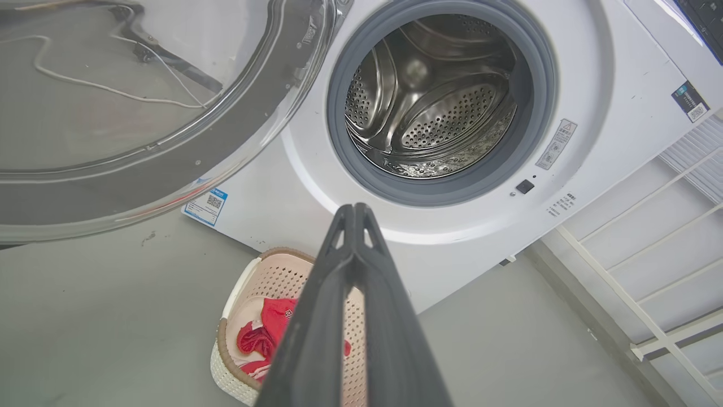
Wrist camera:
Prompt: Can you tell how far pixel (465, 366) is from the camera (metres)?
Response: 0.786 m

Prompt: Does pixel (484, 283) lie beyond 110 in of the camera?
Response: no

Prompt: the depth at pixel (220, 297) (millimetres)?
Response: 551 mm

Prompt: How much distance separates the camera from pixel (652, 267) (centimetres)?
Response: 117.2 cm

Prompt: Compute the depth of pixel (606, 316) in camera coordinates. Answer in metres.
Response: 1.361 m

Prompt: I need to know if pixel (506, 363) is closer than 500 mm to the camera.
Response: no

